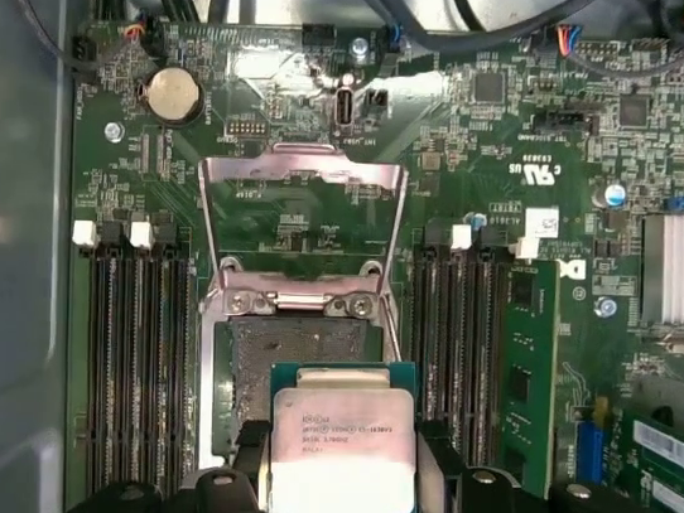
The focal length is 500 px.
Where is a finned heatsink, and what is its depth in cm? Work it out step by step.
Location: (682, 277)
Opposite edges: (682, 214), (682, 323)
Apparent size = 323 - 214 = 109 px
True size ≈ 4.1 cm
Distance = focal length · true size / apparent size = 500 · 4.1 / 109 = 18.8 cm
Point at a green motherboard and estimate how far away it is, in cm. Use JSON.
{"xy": [534, 151], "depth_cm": 19.7}
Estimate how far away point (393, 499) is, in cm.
15.0
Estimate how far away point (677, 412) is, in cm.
15.5
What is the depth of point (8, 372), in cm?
16.0
